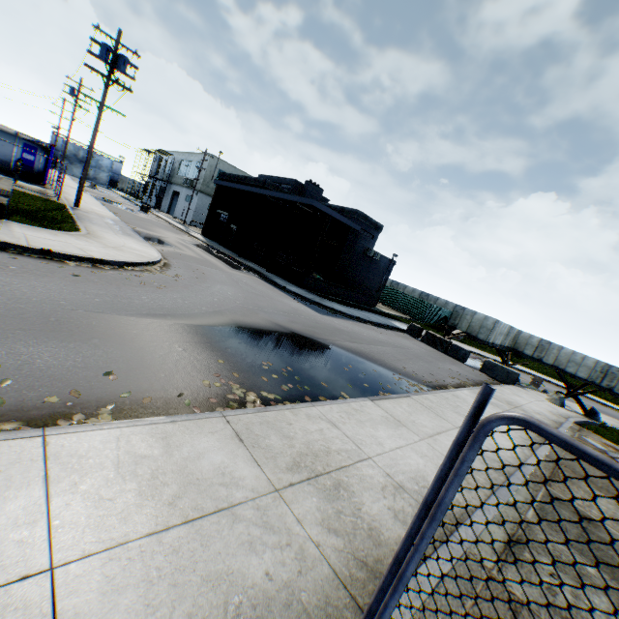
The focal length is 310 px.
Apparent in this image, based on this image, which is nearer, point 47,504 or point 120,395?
point 47,504

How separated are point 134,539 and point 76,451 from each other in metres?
1.10

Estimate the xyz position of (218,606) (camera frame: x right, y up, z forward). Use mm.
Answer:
(-645, -2100, 2186)

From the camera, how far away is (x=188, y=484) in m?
3.06

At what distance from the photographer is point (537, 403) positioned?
1422cm

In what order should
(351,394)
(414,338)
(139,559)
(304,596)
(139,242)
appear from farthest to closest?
(414,338) → (139,242) → (351,394) → (304,596) → (139,559)

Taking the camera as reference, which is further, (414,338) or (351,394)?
(414,338)

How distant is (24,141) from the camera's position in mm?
21672

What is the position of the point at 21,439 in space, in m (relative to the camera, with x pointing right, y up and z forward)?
(-2.64, -1.19, 2.84)

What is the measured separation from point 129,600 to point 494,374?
64.3 feet

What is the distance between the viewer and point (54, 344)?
4.78 meters

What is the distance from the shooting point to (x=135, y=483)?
9.37ft

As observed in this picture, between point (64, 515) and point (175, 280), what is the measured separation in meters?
10.0

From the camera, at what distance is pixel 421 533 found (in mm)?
1792

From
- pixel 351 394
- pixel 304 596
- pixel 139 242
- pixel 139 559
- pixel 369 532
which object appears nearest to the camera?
pixel 139 559

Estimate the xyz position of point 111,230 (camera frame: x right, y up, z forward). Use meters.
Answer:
(-9.80, 3.90, 15.33)

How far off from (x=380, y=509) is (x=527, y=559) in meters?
2.02

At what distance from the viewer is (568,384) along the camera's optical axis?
1653cm

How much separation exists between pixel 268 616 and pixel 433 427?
18.0 ft

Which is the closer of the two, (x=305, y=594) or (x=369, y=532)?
(x=305, y=594)

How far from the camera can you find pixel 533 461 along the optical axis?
7.13 meters

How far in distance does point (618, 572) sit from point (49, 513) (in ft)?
22.9

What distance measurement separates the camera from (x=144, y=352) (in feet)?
18.4
